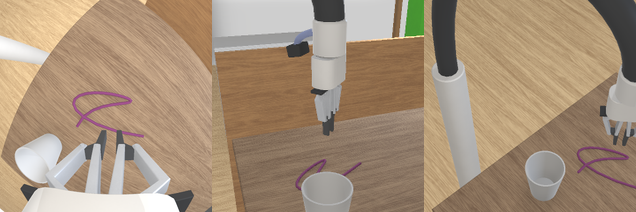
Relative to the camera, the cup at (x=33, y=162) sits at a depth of 9.7 inches.
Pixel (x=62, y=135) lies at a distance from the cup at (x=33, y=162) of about 3.8 inches.
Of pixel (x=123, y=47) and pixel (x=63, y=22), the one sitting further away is pixel (x=63, y=22).
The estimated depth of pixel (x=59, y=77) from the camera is 10.3 inches.
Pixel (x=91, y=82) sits 10.2 inches from the camera.
